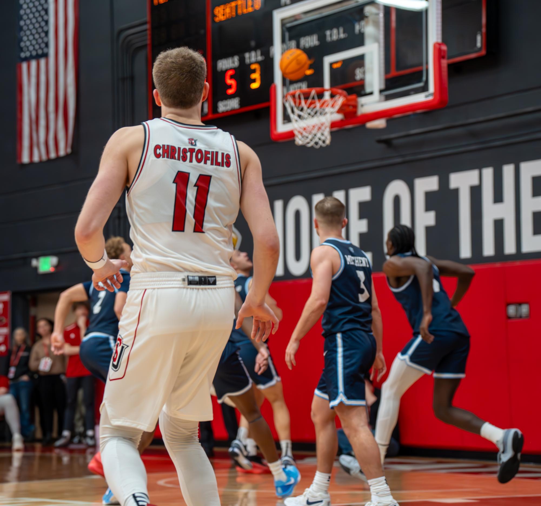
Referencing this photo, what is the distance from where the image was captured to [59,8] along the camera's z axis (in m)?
13.7

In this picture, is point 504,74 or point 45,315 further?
point 45,315

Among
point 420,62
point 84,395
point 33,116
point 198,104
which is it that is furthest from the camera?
point 33,116

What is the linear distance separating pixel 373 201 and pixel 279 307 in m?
1.78

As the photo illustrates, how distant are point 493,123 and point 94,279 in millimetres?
6586

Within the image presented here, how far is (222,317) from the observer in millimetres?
2930

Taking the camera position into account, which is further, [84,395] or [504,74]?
[84,395]

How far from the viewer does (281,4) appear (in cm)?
952

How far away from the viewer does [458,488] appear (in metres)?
5.94

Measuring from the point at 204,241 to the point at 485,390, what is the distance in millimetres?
5882

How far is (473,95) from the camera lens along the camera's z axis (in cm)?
883

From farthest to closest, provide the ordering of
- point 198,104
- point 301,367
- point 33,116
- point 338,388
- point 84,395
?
1. point 33,116
2. point 84,395
3. point 301,367
4. point 338,388
5. point 198,104

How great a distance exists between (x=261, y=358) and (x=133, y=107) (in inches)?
288

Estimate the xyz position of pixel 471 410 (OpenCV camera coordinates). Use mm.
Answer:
(2114, 1659, 8133)

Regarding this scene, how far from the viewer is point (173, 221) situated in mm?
2928

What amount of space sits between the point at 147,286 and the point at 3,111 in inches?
504

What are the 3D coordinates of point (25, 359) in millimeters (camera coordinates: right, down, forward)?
(-3875, 1694, 12242)

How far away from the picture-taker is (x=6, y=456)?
974 cm

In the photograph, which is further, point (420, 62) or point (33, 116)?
point (33, 116)

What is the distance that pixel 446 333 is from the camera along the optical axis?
6289mm

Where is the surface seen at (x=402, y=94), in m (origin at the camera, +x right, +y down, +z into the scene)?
(1.32, -1.58, 7.73)

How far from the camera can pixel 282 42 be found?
888 cm

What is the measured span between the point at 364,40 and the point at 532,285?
310 cm
